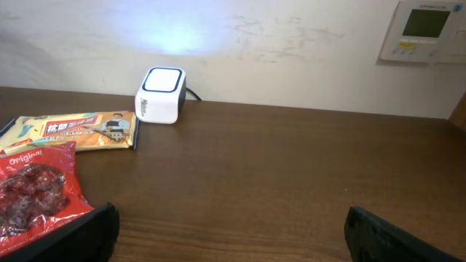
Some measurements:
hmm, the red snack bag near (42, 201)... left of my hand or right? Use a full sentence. Relative to the gripper, the red snack bag near (42, 201) is on the left.
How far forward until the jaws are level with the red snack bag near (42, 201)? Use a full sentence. The approach depth from the fingertips to the red snack bag near (42, 201) is about 12.7 centimeters.
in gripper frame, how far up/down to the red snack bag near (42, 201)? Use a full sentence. In the end effector's frame, the vertical correction needed to align with the red snack bag near (42, 201) is 10.5 centimeters down.
